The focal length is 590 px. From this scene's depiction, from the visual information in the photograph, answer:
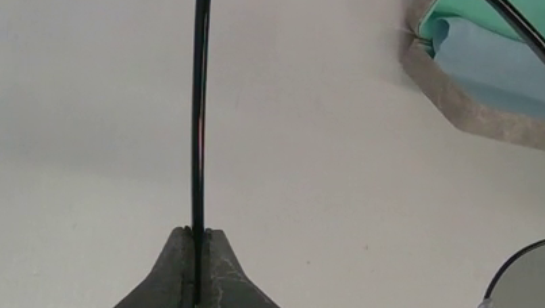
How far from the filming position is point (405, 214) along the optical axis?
1.101 ft

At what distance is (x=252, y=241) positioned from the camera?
0.940 ft

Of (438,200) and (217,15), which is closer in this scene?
(217,15)

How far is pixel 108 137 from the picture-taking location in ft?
0.83

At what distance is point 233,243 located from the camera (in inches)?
11.06

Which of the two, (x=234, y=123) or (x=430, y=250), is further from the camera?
(x=430, y=250)

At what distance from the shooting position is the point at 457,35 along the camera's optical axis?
1.096 feet

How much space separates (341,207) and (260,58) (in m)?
0.09

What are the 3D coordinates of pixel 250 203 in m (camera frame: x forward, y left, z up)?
(0.287, 0.011, -0.024)

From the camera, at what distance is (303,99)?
12.01 inches

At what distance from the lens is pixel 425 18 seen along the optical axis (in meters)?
0.33

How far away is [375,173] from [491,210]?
9.1 cm

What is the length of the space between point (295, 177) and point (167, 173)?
7.0 cm

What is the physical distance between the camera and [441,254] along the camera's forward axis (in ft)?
1.14

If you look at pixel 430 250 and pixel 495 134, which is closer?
pixel 495 134

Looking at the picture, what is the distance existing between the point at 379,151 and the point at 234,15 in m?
0.11

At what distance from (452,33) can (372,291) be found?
5.79 inches

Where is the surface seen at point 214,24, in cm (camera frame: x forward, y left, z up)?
(28.2, 2.9, 6.2)

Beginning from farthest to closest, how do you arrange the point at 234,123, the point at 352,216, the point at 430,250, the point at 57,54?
1. the point at 430,250
2. the point at 352,216
3. the point at 234,123
4. the point at 57,54

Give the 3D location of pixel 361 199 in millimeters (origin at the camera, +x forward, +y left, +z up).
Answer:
(321, -47, -25)

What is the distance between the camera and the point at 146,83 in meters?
0.26

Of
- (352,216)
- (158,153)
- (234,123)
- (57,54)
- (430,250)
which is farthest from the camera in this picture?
(430,250)

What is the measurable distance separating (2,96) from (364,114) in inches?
7.31
